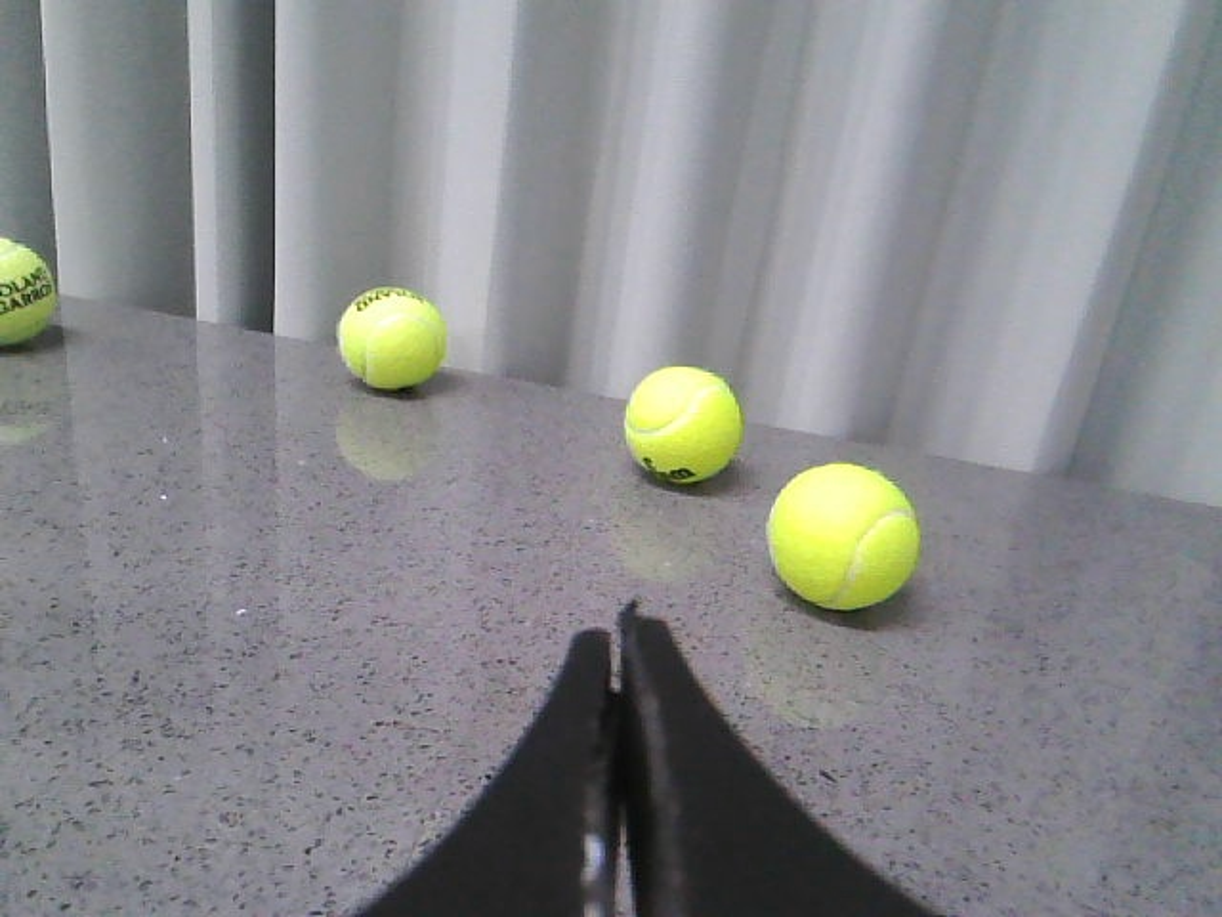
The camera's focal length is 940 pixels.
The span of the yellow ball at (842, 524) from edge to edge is 2.6 inches.
